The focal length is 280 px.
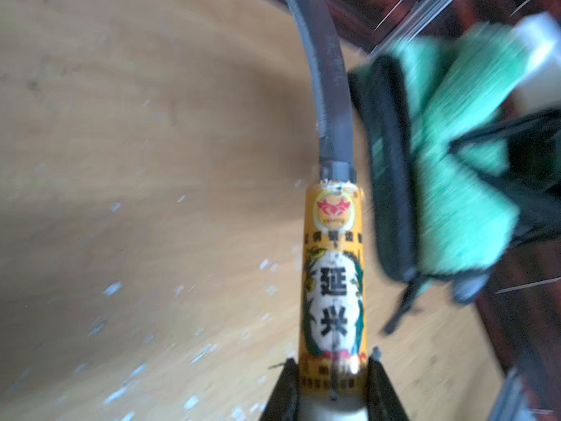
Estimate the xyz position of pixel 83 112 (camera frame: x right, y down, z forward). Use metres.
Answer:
(-0.150, -0.071, 0.248)

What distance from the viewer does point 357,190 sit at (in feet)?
0.274

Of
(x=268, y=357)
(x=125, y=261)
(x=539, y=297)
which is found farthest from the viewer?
(x=539, y=297)

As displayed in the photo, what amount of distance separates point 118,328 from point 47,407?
4.6 cm

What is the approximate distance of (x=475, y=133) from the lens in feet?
0.472

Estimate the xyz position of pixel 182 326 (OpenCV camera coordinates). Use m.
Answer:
(-0.072, 0.083, 0.224)

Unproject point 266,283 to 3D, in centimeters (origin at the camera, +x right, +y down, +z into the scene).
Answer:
(-1.2, 6.7, 27.4)

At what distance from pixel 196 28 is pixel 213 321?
0.314 m

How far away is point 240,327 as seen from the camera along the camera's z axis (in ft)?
0.805

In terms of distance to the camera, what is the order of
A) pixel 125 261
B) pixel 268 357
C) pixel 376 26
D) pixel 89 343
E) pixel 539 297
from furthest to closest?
1. pixel 376 26
2. pixel 539 297
3. pixel 268 357
4. pixel 125 261
5. pixel 89 343

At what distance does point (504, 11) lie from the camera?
463 mm

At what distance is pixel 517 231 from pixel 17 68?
1.177ft

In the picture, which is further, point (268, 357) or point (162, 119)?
point (162, 119)

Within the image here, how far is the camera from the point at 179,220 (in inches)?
10.01

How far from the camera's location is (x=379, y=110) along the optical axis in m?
0.156

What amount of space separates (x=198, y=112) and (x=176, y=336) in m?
0.203

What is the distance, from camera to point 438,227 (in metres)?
0.143

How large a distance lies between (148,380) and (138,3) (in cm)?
33.4

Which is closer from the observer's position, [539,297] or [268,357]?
[268,357]

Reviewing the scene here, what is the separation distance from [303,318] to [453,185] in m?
0.121

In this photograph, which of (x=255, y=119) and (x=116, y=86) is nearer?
(x=116, y=86)

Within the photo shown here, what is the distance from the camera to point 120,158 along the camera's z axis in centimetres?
24.9

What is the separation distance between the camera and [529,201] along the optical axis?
5.25 inches
